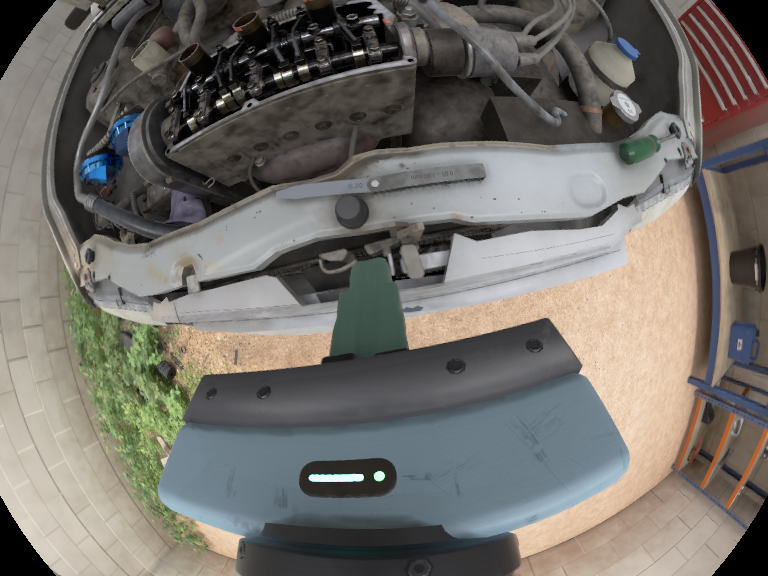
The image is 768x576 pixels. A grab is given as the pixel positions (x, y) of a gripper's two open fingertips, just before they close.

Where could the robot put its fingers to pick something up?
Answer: [[392, 160], [393, 208]]

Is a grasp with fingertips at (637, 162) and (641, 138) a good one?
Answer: No

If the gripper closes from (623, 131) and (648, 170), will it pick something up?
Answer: Yes

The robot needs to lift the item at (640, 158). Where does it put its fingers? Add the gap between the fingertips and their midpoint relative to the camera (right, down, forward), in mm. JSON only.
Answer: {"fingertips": [[626, 132], [645, 169]], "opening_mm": 51, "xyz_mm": [316, -172, 186]}

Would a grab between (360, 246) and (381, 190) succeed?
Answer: No

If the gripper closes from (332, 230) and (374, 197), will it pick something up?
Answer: Yes

